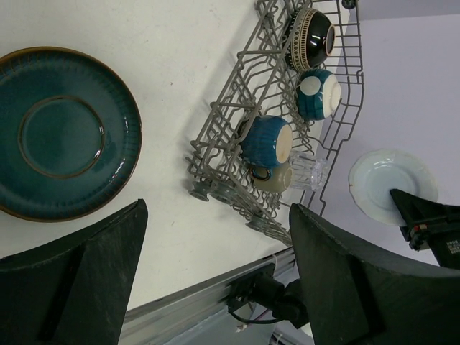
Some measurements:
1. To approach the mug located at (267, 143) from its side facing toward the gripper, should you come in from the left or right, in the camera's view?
left
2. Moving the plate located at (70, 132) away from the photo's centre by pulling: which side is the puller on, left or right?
left
